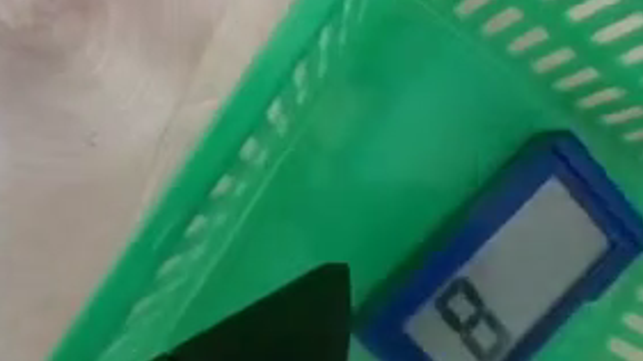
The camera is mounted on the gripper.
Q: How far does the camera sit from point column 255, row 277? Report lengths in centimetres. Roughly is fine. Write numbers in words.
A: Seventeen centimetres
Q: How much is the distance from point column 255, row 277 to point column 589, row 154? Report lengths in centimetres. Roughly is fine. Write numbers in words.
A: Eight centimetres
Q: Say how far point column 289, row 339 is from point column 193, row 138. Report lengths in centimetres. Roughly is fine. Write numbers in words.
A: Nine centimetres
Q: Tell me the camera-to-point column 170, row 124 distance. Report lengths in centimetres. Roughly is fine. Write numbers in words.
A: Sixteen centimetres
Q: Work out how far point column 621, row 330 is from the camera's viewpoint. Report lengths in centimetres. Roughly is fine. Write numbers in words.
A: Seventeen centimetres
